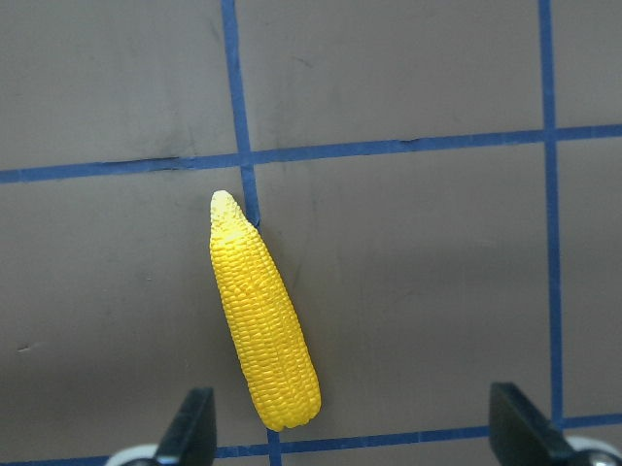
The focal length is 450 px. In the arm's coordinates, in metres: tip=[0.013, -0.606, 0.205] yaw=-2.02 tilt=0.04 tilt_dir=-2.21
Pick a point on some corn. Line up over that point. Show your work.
Corn: at (270, 347)
Spot straight below the gripper: (320, 277)
Offset right in the picture ≈ -0.038 m
Offset up in the picture ≈ -0.041 m
Picture right, in the arm's axes = (cos(yaw), sin(yaw)) = (cos(-2.02), sin(-2.02)) = (-0.434, -0.901)
Picture up, in the arm's axes = (-sin(yaw), cos(yaw)) = (0.901, -0.434)
Move = offset right × picture right + offset up × picture up = -0.038 × (-0.434, -0.901) + (-0.041) × (0.901, -0.434) = (-0.020, 0.052) m
Target = tip + move = (0.013, -0.606) + (-0.020, 0.052) = (-0.007, -0.554) m
Distance to move = √((-0.020)² + 0.052²) = 0.056 m
Lined up already (within 0.02 m)? 0.056 ≥ 0.02, so no
